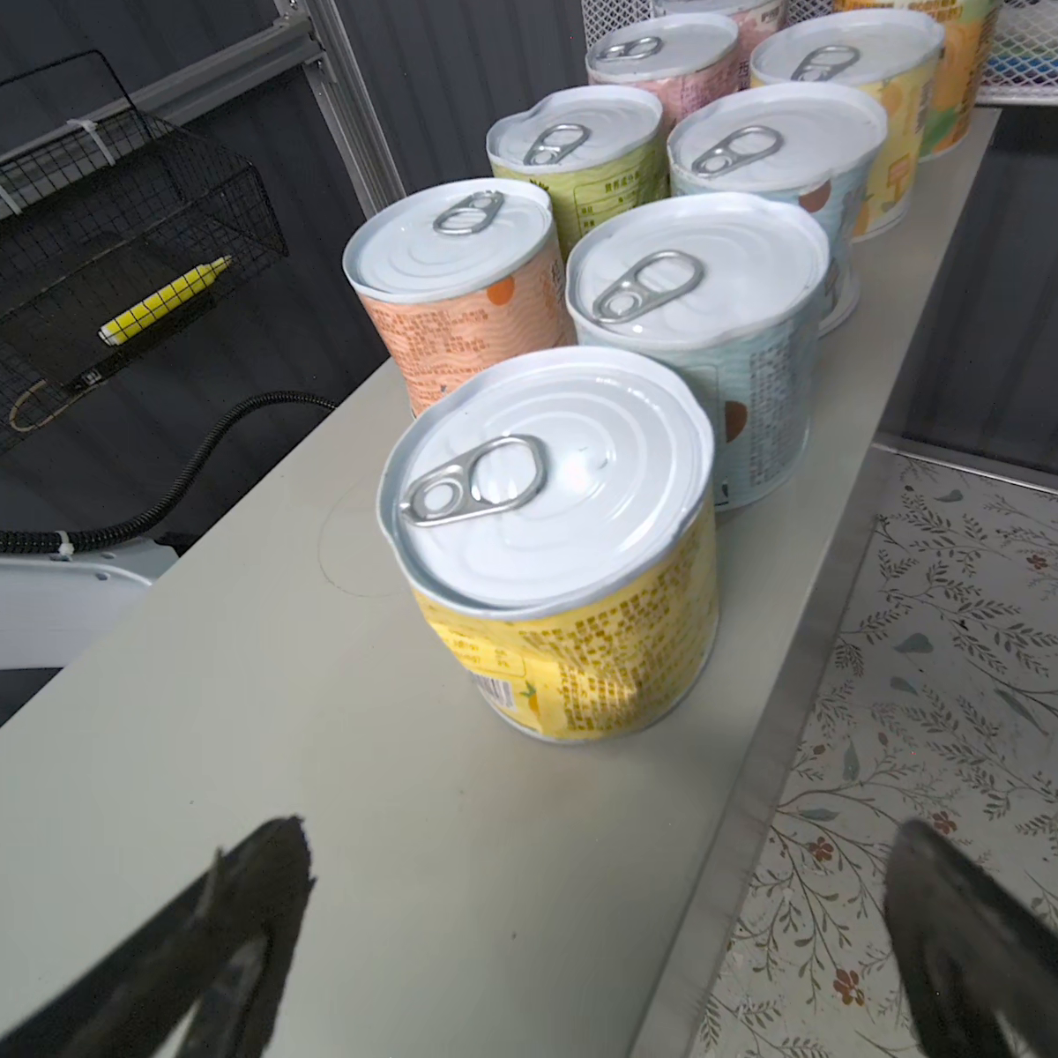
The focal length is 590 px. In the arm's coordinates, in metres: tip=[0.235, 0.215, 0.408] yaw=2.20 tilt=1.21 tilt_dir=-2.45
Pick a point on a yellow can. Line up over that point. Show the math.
Yellow can: at (583, 145)
Where the gripper would land: (626, 917)
Error right in the picture ≈ 0.001 m
Error up in the picture ≈ 0.236 m
Picture right, in the arm's axes = (cos(yaw), sin(yaw)) = (cos(2.20), sin(2.20)) = (-0.589, 0.808)
Picture up, in the arm's axes = (-sin(yaw), cos(yaw)) = (-0.808, -0.589)
Move = error right · picture right + error up · picture up = 0.001 · (-0.589, 0.808) + 0.236 · (-0.808, -0.589) = (-0.191, -0.138) m
Goal = tip + move = (0.235, 0.215) + (-0.191, -0.138) = (0.044, 0.077) m
Length of the move = √((-0.191)² + (-0.138)²) = 0.236 m
Lined up before moving (within 0.02 m)? 0.236 ≥ 0.02, so no
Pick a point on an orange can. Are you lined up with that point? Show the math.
Orange can: at (453, 262)
Where the gripper would land: (626, 917)
Error right in the picture ≈ -0.042 m
Error up in the picture ≈ 0.164 m
Picture right, in the arm's axes = (cos(yaw), sin(yaw)) = (cos(2.20), sin(2.20)) = (-0.589, 0.808)
Picture up, in the arm's axes = (-sin(yaw), cos(yaw)) = (-0.808, -0.589)
Move = error right · picture right + error up · picture up = -0.042 · (-0.589, 0.808) + 0.164 · (-0.808, -0.589) = (-0.108, -0.131) m
Goal = tip + move = (0.235, 0.215) + (-0.108, -0.131) = (0.127, 0.084) m
Length of the move = √((-0.108)² + (-0.131)²) = 0.170 m
Lined up (within 0.02 m)? 0.170 ≥ 0.02, so no
